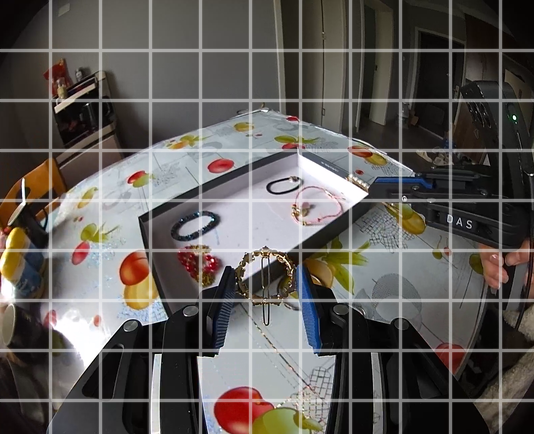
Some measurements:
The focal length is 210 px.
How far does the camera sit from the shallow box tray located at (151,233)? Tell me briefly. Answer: Looks like 26.9cm.
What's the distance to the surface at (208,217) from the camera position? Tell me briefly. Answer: Close to 29.6cm.
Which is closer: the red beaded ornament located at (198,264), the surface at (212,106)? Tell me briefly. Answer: It's the red beaded ornament located at (198,264).
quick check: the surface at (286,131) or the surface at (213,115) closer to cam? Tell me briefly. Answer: Closer: the surface at (286,131)
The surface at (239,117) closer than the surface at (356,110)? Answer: yes
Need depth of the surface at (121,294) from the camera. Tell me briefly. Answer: 21.0cm, roughly.
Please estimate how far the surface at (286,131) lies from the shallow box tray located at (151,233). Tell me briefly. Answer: It comes to 42.7cm.
